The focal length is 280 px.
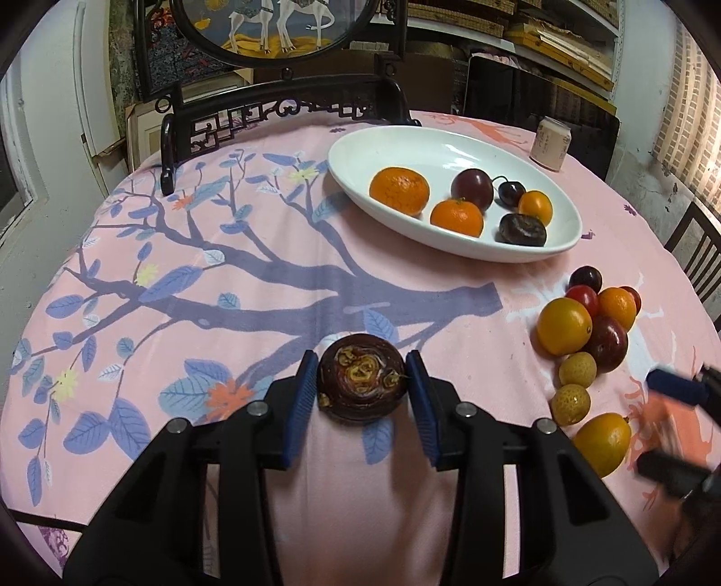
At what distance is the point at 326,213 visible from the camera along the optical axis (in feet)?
0.724

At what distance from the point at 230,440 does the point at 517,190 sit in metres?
0.286

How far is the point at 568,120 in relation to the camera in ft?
4.069

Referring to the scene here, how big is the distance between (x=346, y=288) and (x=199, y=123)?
332 mm

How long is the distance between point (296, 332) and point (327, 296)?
3.1 centimetres

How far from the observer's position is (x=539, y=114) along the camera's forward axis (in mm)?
1489

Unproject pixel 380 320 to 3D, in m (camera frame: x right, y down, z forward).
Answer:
(0.012, 0.020, 0.157)

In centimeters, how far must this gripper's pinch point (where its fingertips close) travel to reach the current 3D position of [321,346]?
2.4

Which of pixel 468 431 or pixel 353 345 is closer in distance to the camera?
pixel 468 431

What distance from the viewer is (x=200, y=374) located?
0.127m

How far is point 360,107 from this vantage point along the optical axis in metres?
0.393

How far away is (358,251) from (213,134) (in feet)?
0.998

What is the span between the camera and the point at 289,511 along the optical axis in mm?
86

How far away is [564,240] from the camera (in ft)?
0.606

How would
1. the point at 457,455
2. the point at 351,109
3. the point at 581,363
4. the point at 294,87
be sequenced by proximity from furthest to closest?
1. the point at 351,109
2. the point at 294,87
3. the point at 581,363
4. the point at 457,455

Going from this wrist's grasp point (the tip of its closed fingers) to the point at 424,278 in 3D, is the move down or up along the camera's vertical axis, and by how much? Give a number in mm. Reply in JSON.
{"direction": "up", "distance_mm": 40}

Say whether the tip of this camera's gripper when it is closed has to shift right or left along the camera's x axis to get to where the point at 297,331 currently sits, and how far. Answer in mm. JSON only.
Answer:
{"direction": "left", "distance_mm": 34}

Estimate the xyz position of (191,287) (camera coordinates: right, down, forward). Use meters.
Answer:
(-0.117, 0.001, 0.168)

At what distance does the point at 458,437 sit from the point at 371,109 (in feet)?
1.588

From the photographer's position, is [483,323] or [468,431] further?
[483,323]

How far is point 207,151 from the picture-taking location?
12.60 inches

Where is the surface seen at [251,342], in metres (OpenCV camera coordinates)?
(-0.060, 0.031, 0.143)

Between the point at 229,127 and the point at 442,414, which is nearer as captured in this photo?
the point at 442,414

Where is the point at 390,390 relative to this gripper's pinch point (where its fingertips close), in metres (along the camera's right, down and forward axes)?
(0.012, 0.007, -0.025)

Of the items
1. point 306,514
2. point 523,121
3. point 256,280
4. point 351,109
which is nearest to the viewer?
point 306,514

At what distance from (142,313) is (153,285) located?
2.6cm

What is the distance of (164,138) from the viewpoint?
243 mm
